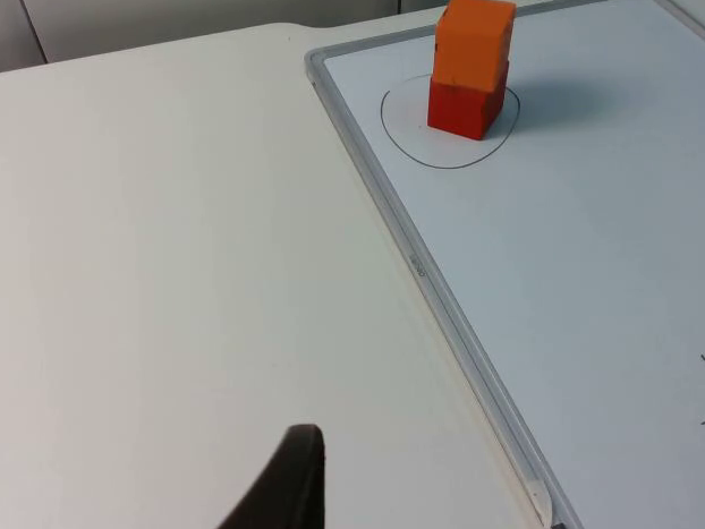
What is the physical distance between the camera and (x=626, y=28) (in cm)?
70.9

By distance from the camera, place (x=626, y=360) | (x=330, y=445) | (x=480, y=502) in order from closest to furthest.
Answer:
(x=480, y=502) < (x=330, y=445) < (x=626, y=360)

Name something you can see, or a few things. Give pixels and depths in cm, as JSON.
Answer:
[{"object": "bare table", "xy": [162, 274], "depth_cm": 51.4}]

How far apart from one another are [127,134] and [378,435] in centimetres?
37.0

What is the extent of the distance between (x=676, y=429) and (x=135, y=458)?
0.32 meters

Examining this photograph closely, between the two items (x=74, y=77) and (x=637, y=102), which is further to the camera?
(x=74, y=77)

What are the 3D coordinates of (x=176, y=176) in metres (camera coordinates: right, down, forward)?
(-0.148, -0.074, 0.587)

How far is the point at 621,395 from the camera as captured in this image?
1.413 ft

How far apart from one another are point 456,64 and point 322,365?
26.2 cm

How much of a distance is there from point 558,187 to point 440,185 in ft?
0.30

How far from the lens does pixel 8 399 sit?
1.469 feet

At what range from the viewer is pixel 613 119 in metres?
0.61

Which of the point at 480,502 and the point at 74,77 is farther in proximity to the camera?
the point at 74,77

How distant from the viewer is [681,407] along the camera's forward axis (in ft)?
1.39

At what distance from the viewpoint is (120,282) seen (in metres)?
0.51

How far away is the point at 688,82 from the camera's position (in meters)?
0.65

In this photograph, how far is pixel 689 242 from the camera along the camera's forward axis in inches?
20.15

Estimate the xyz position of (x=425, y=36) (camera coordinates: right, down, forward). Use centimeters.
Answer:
(7.4, -23.0, 70.9)
